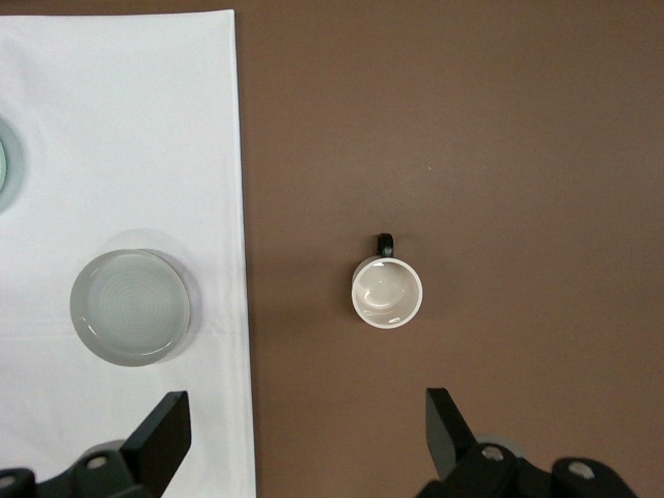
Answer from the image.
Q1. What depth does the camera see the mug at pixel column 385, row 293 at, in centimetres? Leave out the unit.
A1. 61.6

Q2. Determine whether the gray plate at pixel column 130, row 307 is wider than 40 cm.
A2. no

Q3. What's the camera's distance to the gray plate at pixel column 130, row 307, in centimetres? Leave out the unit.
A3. 61.8

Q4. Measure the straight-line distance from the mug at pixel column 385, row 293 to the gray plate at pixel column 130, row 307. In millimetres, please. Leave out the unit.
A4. 395

